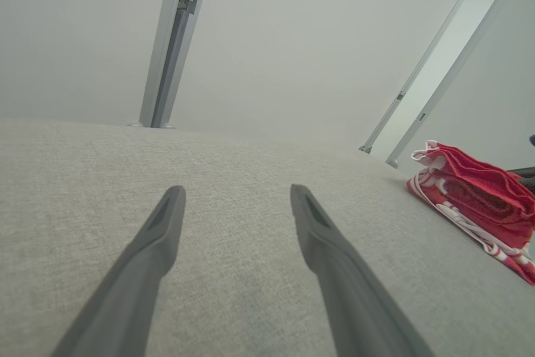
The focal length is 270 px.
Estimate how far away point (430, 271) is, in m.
0.208
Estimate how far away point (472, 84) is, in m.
0.999
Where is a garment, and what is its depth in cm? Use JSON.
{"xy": [475, 193], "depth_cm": 31.6}
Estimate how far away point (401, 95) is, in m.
1.133
